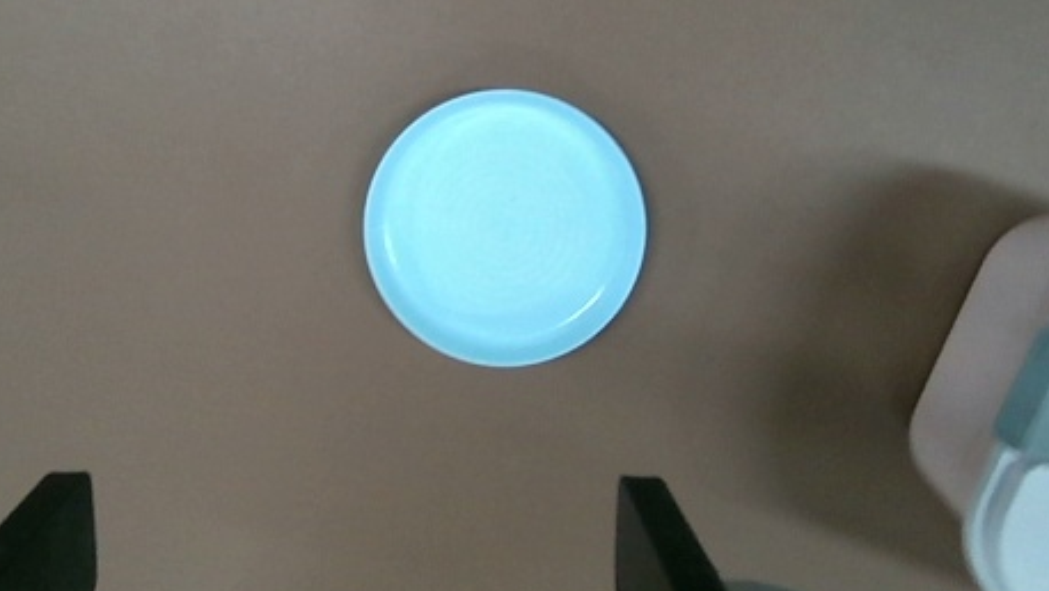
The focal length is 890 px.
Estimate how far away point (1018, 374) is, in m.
0.45
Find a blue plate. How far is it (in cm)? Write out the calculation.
Pixel: (505, 227)
Edge pixels: (405, 129), (603, 327)
Apparent size = sqrt((603 - 405)^2 + (327 - 129)^2) = 280 px
Actual size: about 18.7 cm
Depth = focal length * actual size / apparent size = 890 * 18.7 / 280 = 59.4 cm
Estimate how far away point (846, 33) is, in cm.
57.1
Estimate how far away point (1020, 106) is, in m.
0.56
